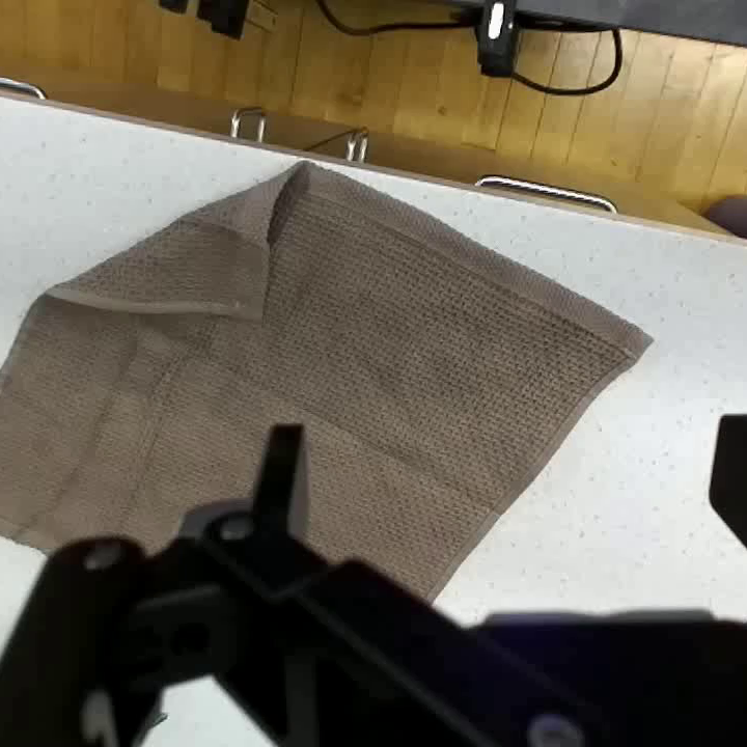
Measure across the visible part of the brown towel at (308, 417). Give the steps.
Physical span ≈ 33.5 cm
Opposite edges: (42, 298), (507, 506)
Apparent span = √((507 - 42)² + (506 - 298)²) = 509 px
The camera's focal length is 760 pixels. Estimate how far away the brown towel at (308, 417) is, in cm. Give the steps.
Depth = focal length × physical span / apparent span = 760 × 33.5 / 509 = 50.0 cm
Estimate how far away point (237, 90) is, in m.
1.269
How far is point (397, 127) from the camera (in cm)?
125.3
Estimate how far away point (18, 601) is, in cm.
58.8
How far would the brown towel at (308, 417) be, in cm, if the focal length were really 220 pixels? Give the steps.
Depth = focal length × physical span / apparent span = 220 × 33.5 / 509 = 14.5 cm
